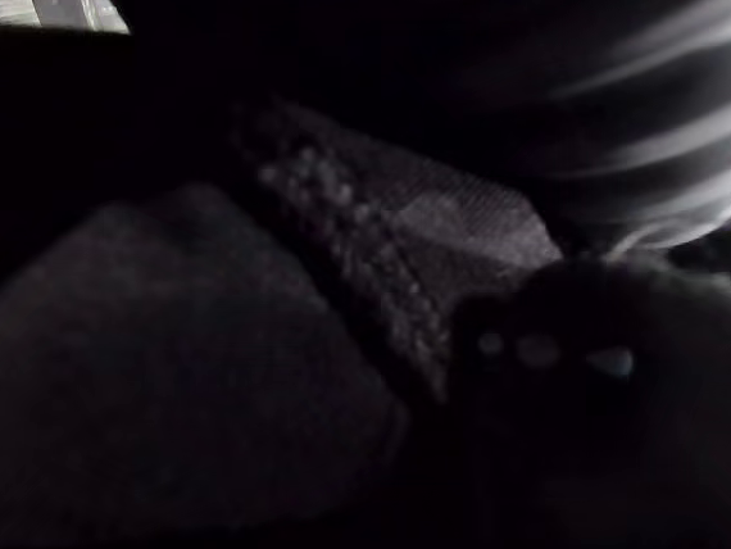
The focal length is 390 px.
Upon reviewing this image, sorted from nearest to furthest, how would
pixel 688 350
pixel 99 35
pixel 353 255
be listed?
pixel 688 350, pixel 353 255, pixel 99 35

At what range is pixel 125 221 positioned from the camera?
0.215ft

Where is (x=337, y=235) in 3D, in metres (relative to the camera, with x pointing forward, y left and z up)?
(0.064, 0.005, 0.006)

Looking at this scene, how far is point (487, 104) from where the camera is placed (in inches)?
2.45

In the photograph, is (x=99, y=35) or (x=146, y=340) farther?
(x=99, y=35)

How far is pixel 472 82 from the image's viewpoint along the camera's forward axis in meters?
0.065

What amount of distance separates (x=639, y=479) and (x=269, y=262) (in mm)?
56

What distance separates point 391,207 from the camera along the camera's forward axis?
6.5 cm

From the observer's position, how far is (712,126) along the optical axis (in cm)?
5.5

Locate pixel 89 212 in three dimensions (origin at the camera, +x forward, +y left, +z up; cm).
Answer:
(7.4, 5.0, 1.1)

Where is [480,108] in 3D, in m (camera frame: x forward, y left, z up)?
(0.064, -0.019, 0.027)

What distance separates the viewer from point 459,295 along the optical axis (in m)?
0.065

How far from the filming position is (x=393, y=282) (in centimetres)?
6.4

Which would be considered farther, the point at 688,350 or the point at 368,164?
the point at 368,164

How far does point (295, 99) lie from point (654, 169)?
0.205ft

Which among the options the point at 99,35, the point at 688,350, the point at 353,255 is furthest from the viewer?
the point at 99,35

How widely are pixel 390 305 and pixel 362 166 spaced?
0.024m

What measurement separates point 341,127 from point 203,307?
0.121ft

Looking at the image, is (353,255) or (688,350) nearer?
(688,350)

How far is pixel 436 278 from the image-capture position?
0.225ft

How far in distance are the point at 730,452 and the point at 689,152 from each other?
45 millimetres

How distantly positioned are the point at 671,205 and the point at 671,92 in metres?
0.025

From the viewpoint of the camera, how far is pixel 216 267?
62mm
